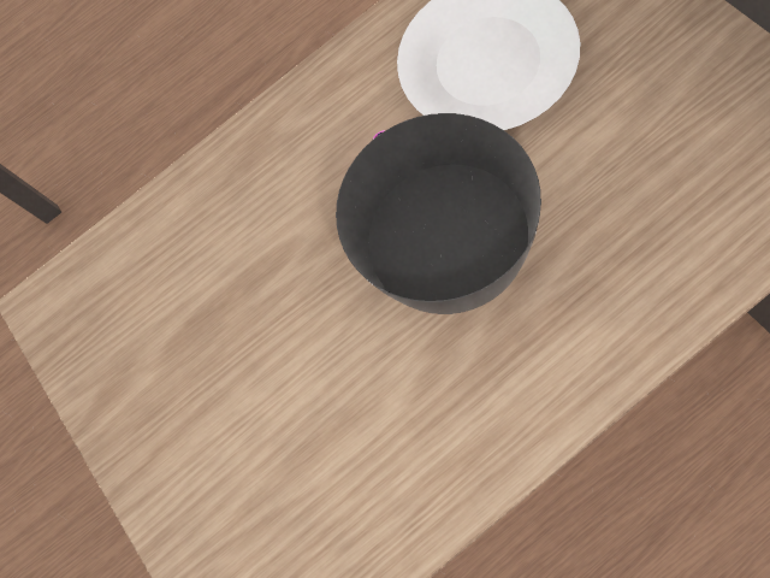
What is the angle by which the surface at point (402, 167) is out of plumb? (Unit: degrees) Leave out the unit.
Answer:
12
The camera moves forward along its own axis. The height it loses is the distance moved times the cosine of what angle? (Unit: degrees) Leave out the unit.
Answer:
23
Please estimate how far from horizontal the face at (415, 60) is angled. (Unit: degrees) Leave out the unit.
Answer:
21
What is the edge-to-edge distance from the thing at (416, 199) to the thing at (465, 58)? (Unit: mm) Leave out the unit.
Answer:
36
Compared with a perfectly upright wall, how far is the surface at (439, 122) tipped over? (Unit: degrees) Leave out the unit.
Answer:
6
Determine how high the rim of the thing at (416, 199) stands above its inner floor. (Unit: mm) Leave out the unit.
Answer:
103
